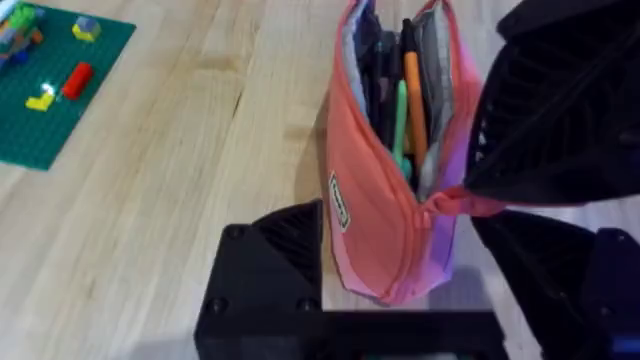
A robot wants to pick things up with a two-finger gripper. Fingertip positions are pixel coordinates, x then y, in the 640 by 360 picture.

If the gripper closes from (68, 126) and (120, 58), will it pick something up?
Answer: No

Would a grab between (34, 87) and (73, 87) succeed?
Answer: No

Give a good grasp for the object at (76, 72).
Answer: [[62, 81], [98, 89]]

